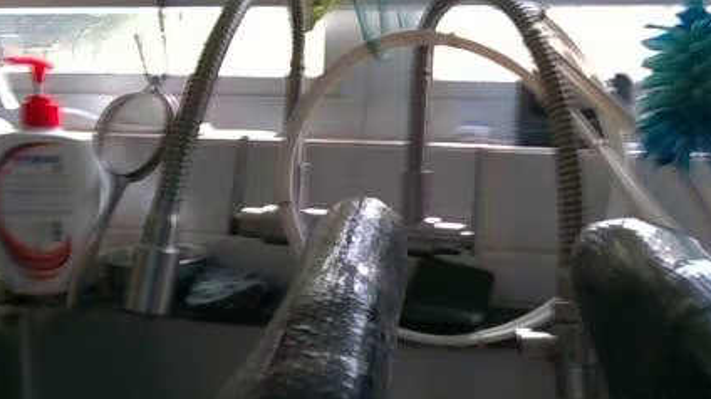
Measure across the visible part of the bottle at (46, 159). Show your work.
Physical span ~ 19.4 cm
Opposite edges: (46, 61), (46, 294)
Span in the image = 294 - 61 = 233 px
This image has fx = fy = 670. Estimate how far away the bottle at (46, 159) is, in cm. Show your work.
Distance = focal length * physical span / span in the image = 670 * 19.4 / 233 = 55.8 cm
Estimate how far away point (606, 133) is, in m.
0.426
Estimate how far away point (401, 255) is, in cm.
9.4
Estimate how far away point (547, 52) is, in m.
0.377
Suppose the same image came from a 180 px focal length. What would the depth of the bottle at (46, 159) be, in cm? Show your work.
Distance = focal length * physical span / span in the image = 180 * 19.4 / 233 = 15.0 cm
